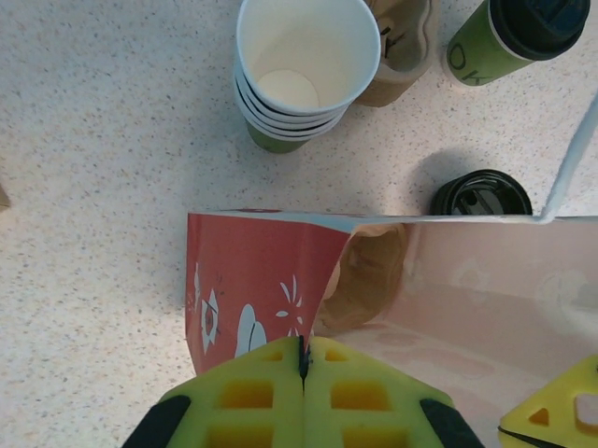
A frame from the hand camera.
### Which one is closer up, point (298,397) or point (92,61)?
point (298,397)

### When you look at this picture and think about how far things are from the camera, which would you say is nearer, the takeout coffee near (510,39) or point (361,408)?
point (361,408)

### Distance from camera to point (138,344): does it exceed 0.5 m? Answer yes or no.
no

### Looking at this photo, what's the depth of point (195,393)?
around 0.064 m

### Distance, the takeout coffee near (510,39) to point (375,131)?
around 0.146 m

